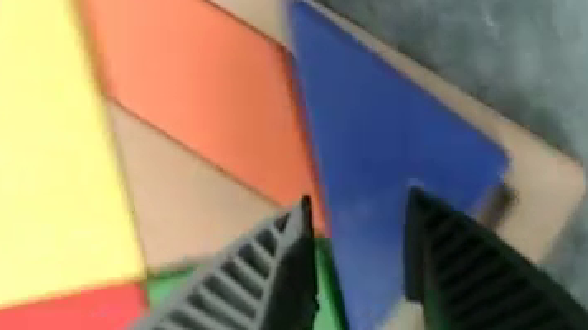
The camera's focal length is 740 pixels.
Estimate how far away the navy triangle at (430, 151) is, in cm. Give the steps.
Actual span ≈ 3.2 cm
Opposite edges: (320, 174), (490, 140)
Span in pixels = √((490 - 320)² + (174 - 140)²) = 173 px
Distance from the camera = focal length · actual span / span in pixels = 740 · 3.2 / 173 = 13.7 cm
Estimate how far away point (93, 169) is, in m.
0.142
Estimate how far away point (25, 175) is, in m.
0.144
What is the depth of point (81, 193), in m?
0.143
